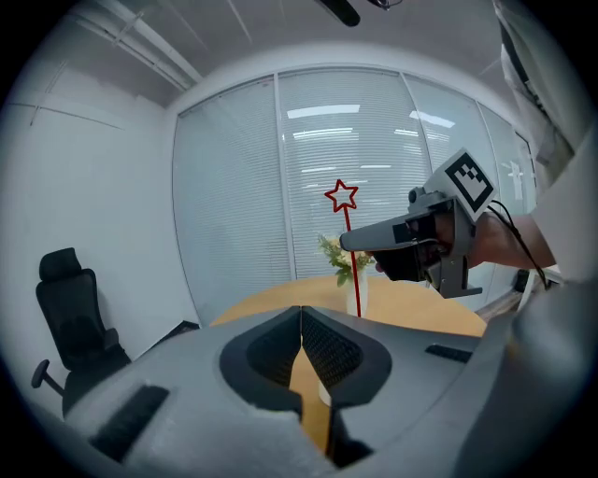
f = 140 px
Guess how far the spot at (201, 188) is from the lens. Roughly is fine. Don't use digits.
nine hundred eighty millimetres
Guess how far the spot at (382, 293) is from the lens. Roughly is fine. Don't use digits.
five hundred eighty-three millimetres
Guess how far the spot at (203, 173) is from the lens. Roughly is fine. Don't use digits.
nine hundred fifty-nine millimetres
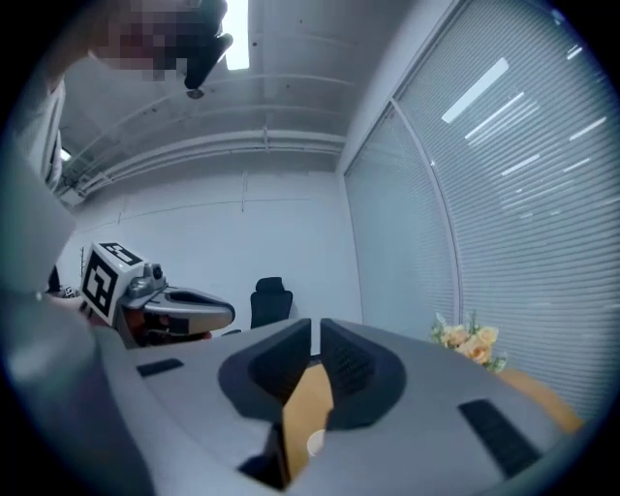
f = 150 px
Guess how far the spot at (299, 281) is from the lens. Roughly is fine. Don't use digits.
one thousand seven hundred twenty-three millimetres
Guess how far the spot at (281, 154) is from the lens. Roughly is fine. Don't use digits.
two thousand eight millimetres
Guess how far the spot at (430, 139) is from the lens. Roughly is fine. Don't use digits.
five hundred eighty-seven millimetres
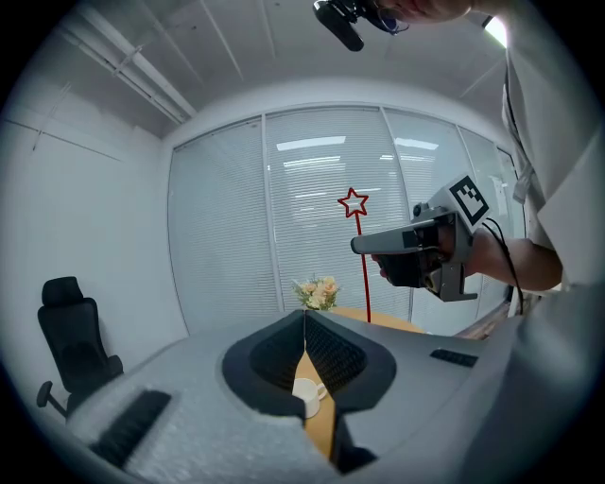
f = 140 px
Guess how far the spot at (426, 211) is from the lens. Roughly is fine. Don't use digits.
one hundred sixty-seven millimetres
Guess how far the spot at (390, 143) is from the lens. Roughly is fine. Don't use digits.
nine hundred sixty millimetres
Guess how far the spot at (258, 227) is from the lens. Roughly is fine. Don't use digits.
one thousand forty-nine millimetres
